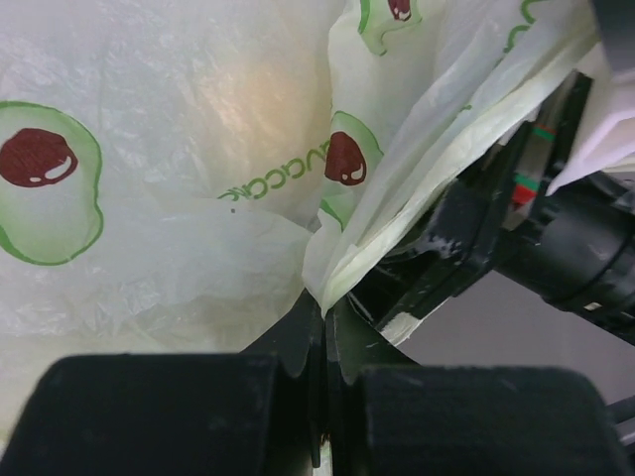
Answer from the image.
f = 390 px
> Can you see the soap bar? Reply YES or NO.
NO.
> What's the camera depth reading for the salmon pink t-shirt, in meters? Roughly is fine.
No salmon pink t-shirt in view.
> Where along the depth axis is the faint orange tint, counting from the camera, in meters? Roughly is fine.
0.24
